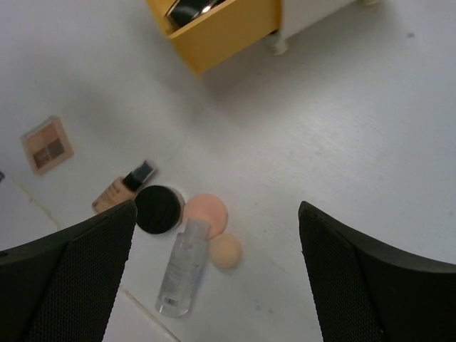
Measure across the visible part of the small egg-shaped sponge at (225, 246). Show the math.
Physical size ≈ 4.0 cm
Opposite edges: (225, 234), (225, 268)
Size in the image = 268 - 234 = 34 px
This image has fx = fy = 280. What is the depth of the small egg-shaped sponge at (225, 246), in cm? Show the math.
Distance = focal length · physical size / size in the image = 280 · 4.0 / 34 = 32.9 cm
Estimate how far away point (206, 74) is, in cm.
38.3
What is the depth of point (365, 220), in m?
0.33
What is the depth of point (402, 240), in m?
0.32
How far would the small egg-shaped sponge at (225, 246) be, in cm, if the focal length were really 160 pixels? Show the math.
Distance = focal length · physical size / size in the image = 160 · 4.0 / 34 = 18.8 cm
